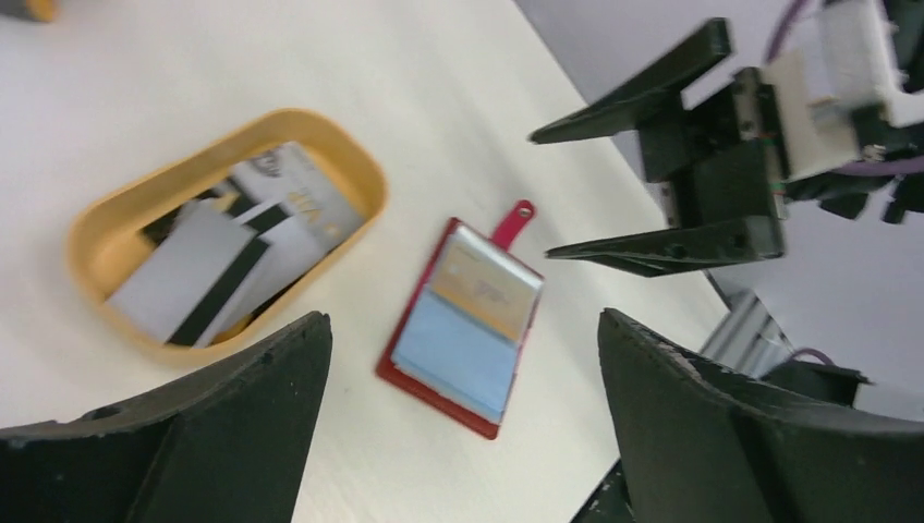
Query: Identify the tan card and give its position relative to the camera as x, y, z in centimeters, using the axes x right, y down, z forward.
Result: 0.6, 1.6, 38.6
